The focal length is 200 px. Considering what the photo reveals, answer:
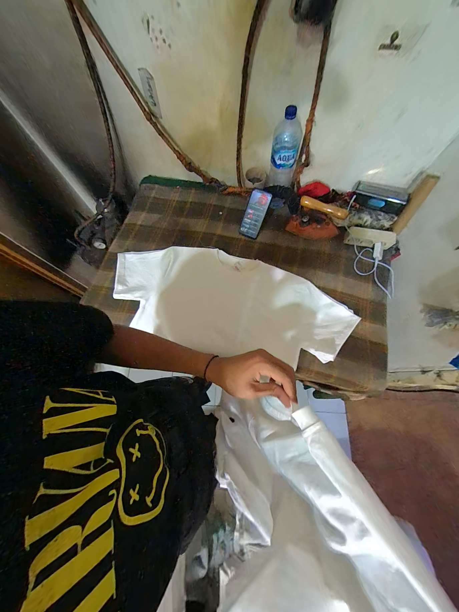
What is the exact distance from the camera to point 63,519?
0.164m

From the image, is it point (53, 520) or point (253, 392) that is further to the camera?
point (253, 392)

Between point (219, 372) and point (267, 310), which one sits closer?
point (219, 372)

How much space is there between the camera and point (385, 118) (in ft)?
1.857

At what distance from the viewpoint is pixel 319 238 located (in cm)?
77.5

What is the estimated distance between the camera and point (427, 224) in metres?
0.656

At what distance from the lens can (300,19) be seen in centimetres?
42.3

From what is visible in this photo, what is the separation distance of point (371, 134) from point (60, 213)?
136.1cm

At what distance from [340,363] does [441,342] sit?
0.293m

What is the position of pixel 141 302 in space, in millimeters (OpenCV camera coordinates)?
(-297, -12, 687)

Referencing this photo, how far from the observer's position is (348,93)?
0.530 meters

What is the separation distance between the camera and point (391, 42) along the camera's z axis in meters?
0.446

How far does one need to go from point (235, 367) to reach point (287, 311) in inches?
16.24

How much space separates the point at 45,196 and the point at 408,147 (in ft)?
5.004

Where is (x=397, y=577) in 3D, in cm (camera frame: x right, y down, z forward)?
(12.8, 20.6, 15.4)

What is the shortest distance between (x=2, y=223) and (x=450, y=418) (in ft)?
9.239

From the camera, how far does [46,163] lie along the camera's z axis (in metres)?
1.036

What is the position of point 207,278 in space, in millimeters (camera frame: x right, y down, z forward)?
(-79, -99, 730)

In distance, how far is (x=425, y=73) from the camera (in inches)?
18.91

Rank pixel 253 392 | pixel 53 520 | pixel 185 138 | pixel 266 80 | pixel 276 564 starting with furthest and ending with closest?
pixel 185 138 → pixel 266 80 → pixel 253 392 → pixel 276 564 → pixel 53 520

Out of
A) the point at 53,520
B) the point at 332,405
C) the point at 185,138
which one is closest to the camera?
the point at 53,520

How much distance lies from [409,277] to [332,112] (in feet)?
1.901

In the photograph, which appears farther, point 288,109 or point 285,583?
point 288,109
